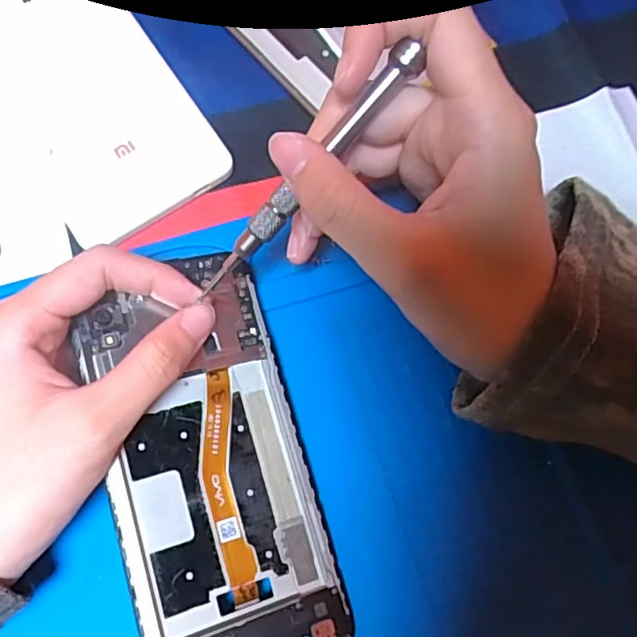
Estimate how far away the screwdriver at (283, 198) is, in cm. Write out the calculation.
Opposite edges: (419, 39), (205, 298)
True size across the line of sight ≈ 10.9 cm
Size in the image = √((419 - 205)² + (298 - 39)²) = 336 px
Focal length ≈ 600 px
Depth = focal length · true size / size in the image = 600 · 10.9 / 336 = 19.5 cm
